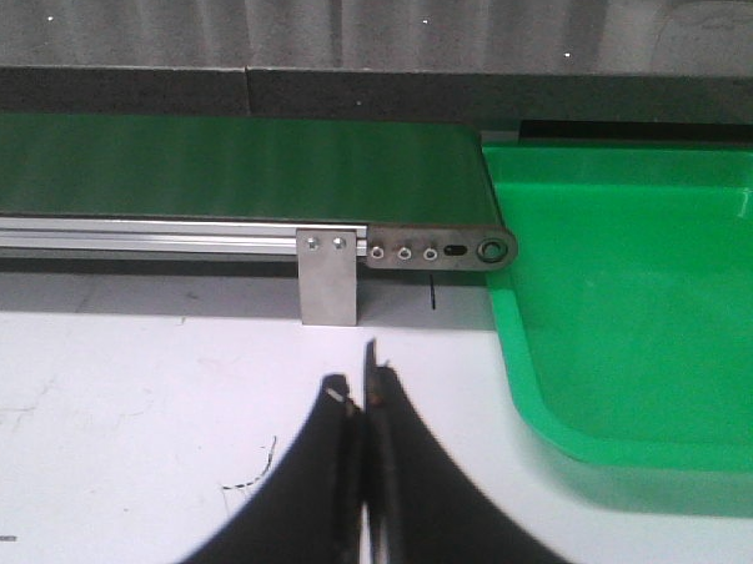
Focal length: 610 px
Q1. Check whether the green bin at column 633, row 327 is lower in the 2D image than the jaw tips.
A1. no

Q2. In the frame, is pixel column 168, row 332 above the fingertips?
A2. yes

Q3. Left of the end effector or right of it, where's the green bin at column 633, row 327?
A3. right

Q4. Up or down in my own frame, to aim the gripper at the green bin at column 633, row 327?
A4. down

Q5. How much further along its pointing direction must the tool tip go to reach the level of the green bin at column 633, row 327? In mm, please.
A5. 230

